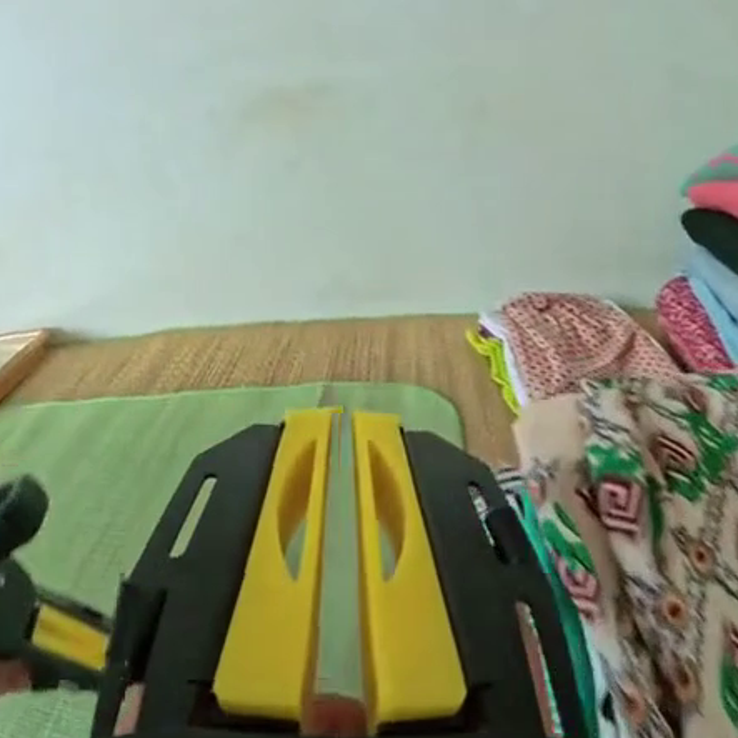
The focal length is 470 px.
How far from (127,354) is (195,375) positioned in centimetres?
25.2

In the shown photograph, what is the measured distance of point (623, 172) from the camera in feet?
2.844

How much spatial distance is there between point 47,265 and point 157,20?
648 millimetres

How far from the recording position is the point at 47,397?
885 millimetres

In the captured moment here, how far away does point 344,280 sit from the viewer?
1.031m

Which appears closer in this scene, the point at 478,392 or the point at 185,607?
the point at 185,607

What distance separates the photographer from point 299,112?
85.4 centimetres

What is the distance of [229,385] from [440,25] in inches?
31.10

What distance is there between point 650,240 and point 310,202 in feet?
2.453

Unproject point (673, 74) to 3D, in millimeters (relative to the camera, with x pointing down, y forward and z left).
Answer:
(-612, 740, -616)

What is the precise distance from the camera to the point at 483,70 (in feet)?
2.609

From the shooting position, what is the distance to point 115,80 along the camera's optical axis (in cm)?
80.9

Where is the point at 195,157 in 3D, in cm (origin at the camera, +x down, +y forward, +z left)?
(-45.2, 89.9, 35.5)

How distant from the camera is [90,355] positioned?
1029 mm

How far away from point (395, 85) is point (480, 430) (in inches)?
25.94

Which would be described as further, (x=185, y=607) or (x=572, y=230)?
(x=572, y=230)

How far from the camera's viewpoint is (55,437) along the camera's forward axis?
75.1 cm

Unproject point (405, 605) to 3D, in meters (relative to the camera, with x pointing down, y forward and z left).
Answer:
(0.038, 0.069, -0.006)

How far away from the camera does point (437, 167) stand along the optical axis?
2.952 feet

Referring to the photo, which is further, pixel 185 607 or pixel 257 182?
pixel 257 182

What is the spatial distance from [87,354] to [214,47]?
760 mm
